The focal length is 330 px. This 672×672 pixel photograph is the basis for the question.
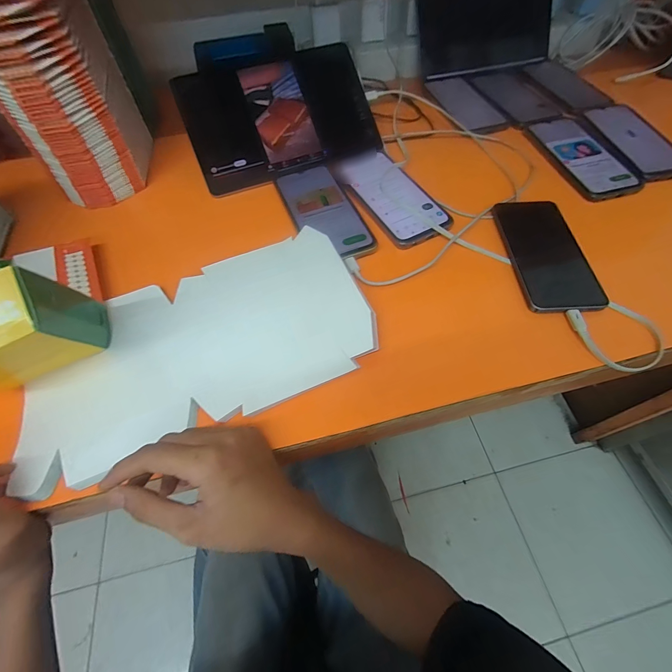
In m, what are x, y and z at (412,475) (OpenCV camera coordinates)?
(0.234, 0.420, 1.006)

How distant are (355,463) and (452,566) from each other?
25.87 inches

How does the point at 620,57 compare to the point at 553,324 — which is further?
the point at 620,57

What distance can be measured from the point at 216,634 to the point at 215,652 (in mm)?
16

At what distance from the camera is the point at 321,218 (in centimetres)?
39.9

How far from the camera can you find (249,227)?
0.458 meters

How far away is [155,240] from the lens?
0.431 meters

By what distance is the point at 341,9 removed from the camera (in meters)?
0.526

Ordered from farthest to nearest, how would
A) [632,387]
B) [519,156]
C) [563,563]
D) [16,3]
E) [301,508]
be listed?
[563,563] > [632,387] > [519,156] > [16,3] > [301,508]

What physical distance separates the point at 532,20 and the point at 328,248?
0.614 meters

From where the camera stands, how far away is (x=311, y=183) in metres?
0.435

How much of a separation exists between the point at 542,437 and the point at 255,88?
3.758 ft

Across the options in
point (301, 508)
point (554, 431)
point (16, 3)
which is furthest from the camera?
point (554, 431)

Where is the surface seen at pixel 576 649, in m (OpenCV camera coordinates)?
(0.581, 0.752, 0.788)

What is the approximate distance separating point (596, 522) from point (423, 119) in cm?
111.6

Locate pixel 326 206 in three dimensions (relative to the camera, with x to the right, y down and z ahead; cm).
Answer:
(-1.0, -16.4, 41.4)

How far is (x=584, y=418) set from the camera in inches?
37.52

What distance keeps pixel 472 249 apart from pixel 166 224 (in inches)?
15.42

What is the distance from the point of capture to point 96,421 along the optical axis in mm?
302

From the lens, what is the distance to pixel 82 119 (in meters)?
0.379

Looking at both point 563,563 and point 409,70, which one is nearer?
point 409,70

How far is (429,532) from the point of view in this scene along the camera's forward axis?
94.2 centimetres

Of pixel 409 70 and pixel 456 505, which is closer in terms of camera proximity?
pixel 409 70
